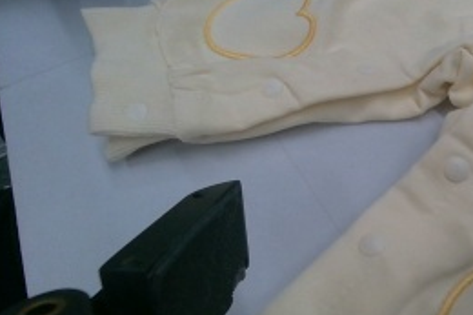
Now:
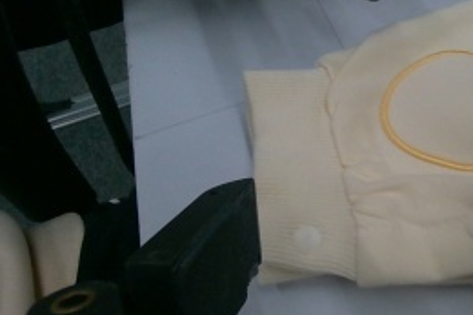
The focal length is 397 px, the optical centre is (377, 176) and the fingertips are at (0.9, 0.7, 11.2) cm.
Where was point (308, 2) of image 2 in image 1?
out of view
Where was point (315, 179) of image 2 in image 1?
[144, 76]
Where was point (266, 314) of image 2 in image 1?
[117, 180]
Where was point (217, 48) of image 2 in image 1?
[68, 14]
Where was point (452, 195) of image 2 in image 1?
[251, 72]
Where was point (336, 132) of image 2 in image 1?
[162, 45]
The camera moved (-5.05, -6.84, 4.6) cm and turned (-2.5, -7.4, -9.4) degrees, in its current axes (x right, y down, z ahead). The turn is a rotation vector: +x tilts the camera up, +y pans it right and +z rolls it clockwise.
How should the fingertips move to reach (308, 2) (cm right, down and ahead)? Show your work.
Same point in image 1: out of view, so can't triangulate
Depth ≈ 22.7 cm
Right of the camera = (x - centre x) · depth / focal length = (308 - 377) · 22.7 / 397 = -3.9 cm
Down from the camera = (y - centre y) · depth / focal length = (2 - 176) · 22.7 / 397 = -9.9 cm
From the fingertips = (right, down, depth) - fingertips = (-3.9, -9.9, 22.7) - (0.9, 0.7, 11.2) = (-4.8, -10.6, 11.5) cm
Between the fingers? no
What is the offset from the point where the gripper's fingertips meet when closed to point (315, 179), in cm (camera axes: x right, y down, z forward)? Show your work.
Same point in image 1: (144, 76)
Lens distortion: small
Corrected for the turn = (144, 76) rotated by (2.5, 7.4, 9.4) degrees = (225, 33)
Shift in y = 33 - 179 = -146 px
Pixels from centre = 33 - 176 = -143 px
Depth = (focal length · move down - pixels from centre · move ahead) / shift = (397 · (-6.84) - (-143) · 4.6) / (-146) = (-2715.48 - (-657.8)) / (-146) = -2057.68 / (-146) = 14.1 cm
Right of the camera = (x - centre x) · depth / focal length = (315 - 377) · 14.1 / 397 = -2.2 cm
Down from the camera = (y - centre y) · depth / focal length = (179 - 176) · 14.1 / 397 = 0.1 cm
From the fingertips = (right, down, depth) - fingertips = (-2.2, 0.1, 14.1) - (0.9, 0.7, 11.2) = (-3.1, -0.6, 2.9) cm
Between the fingers? no
